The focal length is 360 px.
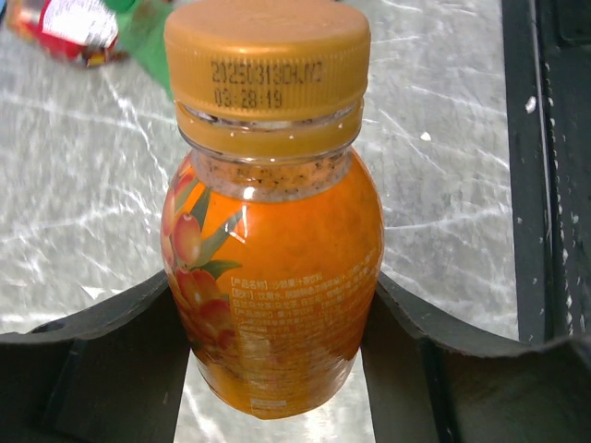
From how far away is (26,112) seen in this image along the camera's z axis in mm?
488

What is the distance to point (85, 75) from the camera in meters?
0.48

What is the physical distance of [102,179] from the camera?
42.9 centimetres

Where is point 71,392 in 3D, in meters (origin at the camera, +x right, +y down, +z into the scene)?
(-0.038, 0.029, 0.060)

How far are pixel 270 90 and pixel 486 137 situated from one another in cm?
33.8

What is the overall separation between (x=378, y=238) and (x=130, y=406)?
70 mm

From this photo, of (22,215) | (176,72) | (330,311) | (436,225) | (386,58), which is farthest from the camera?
(22,215)

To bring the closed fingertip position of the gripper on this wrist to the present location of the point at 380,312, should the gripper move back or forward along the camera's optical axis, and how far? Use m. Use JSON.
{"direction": "back", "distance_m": 0.051}

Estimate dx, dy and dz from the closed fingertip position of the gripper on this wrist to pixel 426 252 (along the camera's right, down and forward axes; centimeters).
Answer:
(12.4, 0.8, 17.5)

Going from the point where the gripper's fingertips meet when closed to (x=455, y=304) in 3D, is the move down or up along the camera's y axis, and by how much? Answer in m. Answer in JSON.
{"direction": "down", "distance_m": 0.051}

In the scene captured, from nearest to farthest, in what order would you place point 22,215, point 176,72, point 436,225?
point 176,72, point 436,225, point 22,215

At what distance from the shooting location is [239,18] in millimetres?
65

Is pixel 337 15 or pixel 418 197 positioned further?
pixel 418 197

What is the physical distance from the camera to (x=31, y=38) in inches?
18.22

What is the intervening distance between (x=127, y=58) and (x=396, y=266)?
1.396ft

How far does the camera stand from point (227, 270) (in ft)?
0.25

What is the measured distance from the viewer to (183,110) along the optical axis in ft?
0.23

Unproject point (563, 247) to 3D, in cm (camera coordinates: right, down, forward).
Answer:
(22.6, 2.0, 30.0)

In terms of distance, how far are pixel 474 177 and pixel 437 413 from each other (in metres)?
0.31

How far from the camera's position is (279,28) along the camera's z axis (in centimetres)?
6.2

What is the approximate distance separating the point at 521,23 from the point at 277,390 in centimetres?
42.6

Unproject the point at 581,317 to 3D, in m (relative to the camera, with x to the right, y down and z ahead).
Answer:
(0.228, 0.074, 0.284)

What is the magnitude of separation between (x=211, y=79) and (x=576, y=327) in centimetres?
34.3

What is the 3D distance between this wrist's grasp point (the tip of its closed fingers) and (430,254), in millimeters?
216

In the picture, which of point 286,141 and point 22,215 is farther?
point 22,215

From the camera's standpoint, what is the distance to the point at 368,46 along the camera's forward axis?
6.7cm

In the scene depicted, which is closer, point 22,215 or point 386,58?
point 386,58
